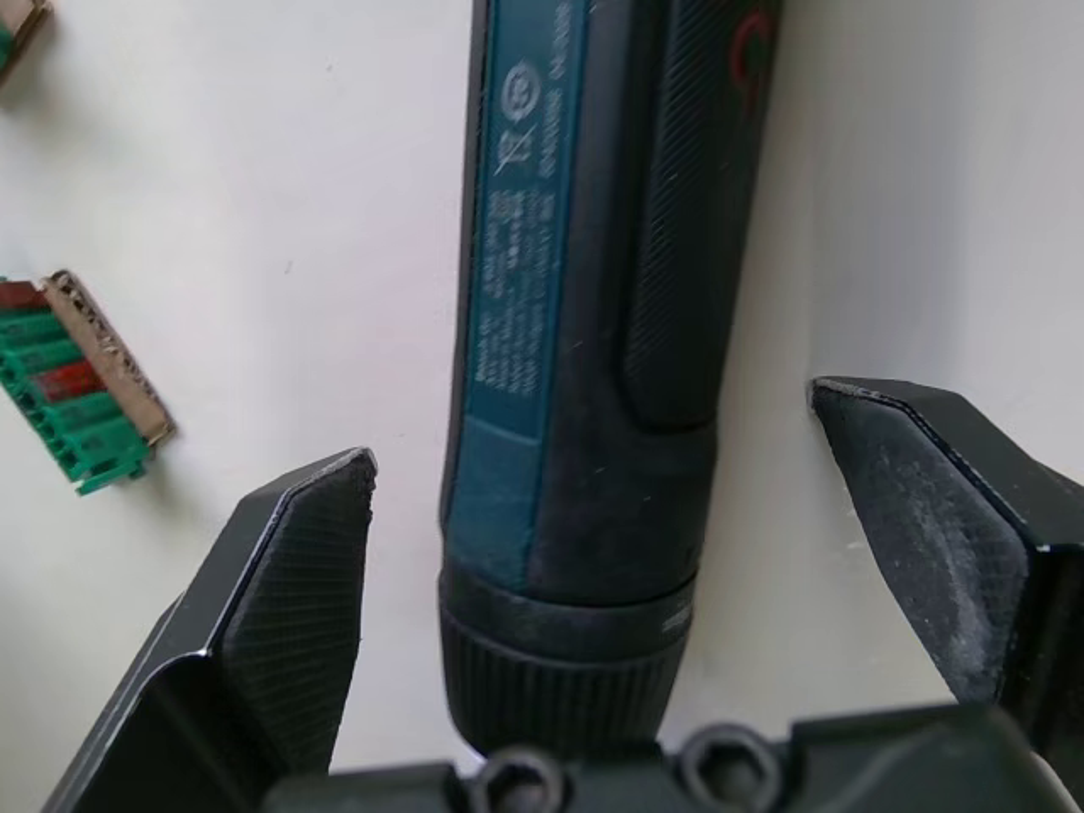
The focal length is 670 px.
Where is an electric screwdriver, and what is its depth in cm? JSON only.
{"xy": [615, 114], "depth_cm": 7.3}
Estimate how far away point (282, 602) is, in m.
0.071
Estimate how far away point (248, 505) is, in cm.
8.1
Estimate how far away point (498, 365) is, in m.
0.082
